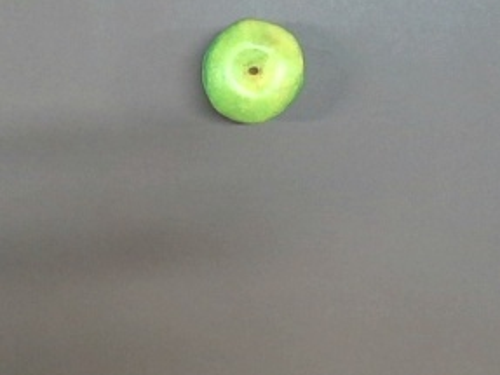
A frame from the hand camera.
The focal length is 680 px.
Q: How much jaw opening does the apple require? Reply in plain English.
A: Roughly 77 mm.
